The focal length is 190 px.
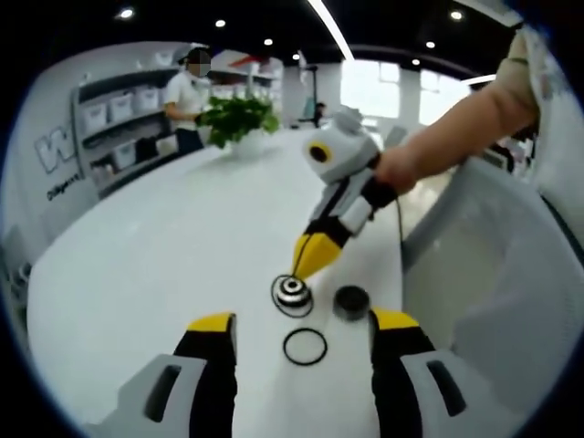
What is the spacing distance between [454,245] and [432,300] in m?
0.09

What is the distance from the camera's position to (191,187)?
561 mm

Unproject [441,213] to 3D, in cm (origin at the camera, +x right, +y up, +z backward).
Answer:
(21.8, 1.7, -23.9)

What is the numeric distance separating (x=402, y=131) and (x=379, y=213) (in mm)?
798

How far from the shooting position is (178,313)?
0.20 m

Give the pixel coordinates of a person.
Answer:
[188, 96]

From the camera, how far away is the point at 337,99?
3.99 metres

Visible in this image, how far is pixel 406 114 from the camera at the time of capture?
3.62 m

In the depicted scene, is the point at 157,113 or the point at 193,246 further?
the point at 157,113

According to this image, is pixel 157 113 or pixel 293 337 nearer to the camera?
pixel 293 337

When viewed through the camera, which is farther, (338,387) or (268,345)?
(268,345)

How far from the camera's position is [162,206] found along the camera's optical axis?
46.4 cm

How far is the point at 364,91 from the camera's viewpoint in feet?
12.07

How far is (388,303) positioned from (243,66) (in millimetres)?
3728

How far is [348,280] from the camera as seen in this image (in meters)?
0.25

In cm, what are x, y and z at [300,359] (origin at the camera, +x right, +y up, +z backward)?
(0.2, -13.5, -16.3)

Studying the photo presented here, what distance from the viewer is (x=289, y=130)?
5.283ft

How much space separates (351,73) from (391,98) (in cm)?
113.9
